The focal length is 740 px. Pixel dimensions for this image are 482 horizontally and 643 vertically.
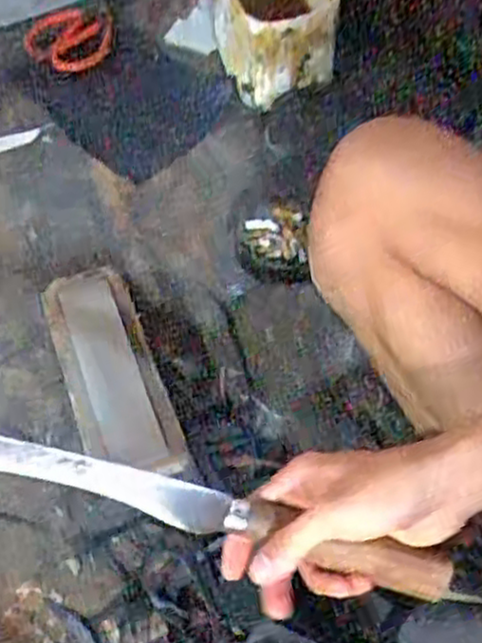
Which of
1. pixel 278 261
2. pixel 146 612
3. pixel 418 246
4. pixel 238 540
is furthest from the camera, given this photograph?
pixel 278 261

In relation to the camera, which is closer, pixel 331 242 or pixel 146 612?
pixel 331 242

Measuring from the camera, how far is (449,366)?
525 mm

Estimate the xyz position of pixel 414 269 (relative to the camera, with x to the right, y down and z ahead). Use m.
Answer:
(0.114, -0.031, 0.522)

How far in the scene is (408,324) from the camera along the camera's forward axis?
52.7 centimetres

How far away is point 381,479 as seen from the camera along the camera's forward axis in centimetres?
41.1

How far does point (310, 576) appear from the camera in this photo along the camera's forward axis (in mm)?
439

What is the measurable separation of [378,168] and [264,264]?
0.890 feet

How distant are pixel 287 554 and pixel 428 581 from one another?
0.090 m

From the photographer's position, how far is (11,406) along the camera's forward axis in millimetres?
700

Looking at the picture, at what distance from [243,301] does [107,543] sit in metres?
0.277

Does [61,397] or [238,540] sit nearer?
[238,540]

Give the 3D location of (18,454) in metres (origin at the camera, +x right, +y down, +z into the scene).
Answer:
(-0.132, 0.079, 0.424)

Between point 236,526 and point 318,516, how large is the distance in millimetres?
55

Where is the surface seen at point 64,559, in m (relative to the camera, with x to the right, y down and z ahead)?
(-0.156, 0.210, 0.622)

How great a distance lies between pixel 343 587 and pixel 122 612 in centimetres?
24.6

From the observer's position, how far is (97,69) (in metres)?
0.996

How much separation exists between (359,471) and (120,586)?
28.8cm

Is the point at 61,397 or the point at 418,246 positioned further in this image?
the point at 61,397

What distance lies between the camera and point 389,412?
71.3cm

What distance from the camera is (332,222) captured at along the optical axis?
540 millimetres

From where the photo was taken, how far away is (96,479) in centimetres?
43.3

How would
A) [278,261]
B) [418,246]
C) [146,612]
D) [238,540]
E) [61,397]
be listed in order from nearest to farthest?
[238,540]
[418,246]
[146,612]
[61,397]
[278,261]
